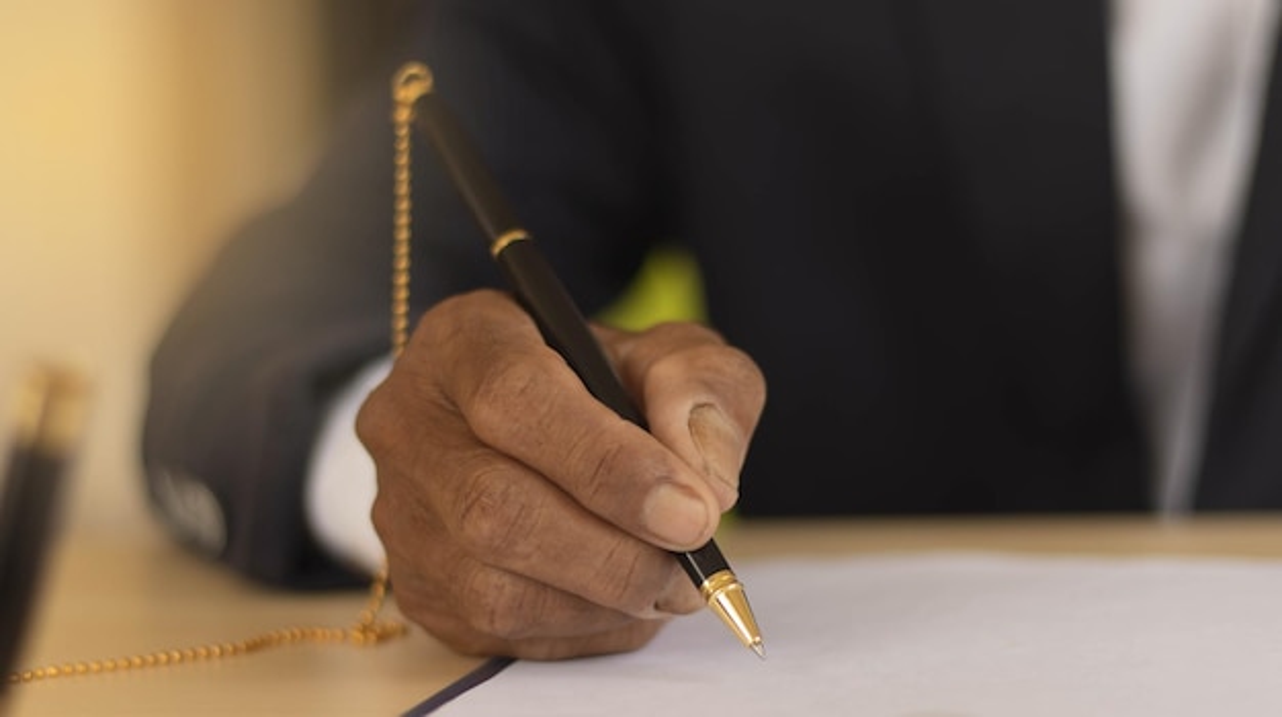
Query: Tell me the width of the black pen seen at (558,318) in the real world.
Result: 0.3 inches
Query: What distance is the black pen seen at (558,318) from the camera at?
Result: 19.2 inches
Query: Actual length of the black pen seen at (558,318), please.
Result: 5.3 inches
